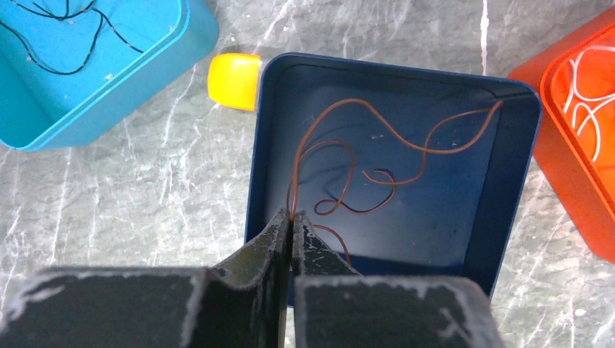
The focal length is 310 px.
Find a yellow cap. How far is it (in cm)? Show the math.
Location: (233, 67)
Edges: (230, 106), (236, 53)
Size in pixels = √((236 - 230)² + (106 - 53)²) = 53 px
True size ≈ 4.1 cm
Distance from the camera = focal length · true size / size in pixels = 310 · 4.1 / 53 = 24.0 cm
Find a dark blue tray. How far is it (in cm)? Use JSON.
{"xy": [439, 231], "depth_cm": 27.1}
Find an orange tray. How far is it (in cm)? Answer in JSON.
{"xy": [579, 177], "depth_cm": 21.2}
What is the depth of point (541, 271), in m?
0.269
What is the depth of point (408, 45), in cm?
24.9
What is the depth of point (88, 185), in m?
0.302
